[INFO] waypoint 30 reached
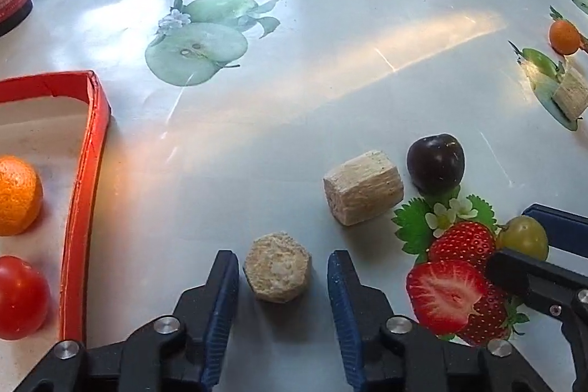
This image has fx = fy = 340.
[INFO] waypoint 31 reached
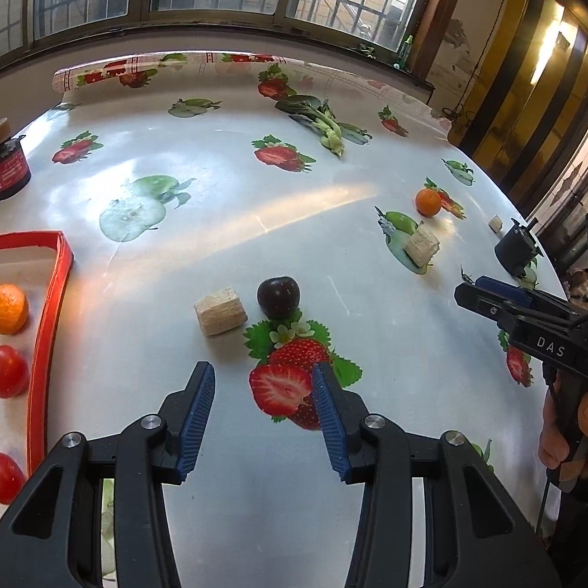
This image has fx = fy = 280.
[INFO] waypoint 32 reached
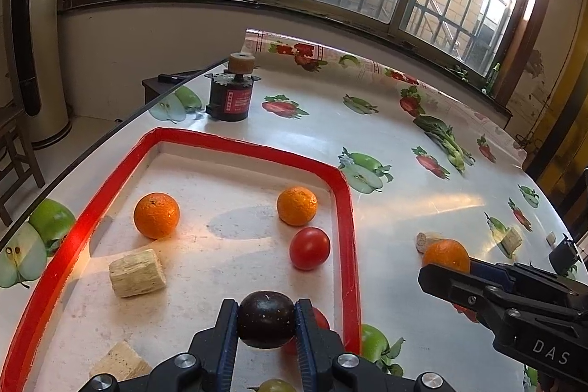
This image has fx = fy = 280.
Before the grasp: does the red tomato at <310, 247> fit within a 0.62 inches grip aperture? No
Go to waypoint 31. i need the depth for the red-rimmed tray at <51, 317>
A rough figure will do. Its depth is about 5 inches.
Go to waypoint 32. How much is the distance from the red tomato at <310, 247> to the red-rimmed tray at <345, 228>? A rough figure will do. I'd say 2 inches.
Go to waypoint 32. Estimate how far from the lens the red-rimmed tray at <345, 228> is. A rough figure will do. It's about 9 inches away.
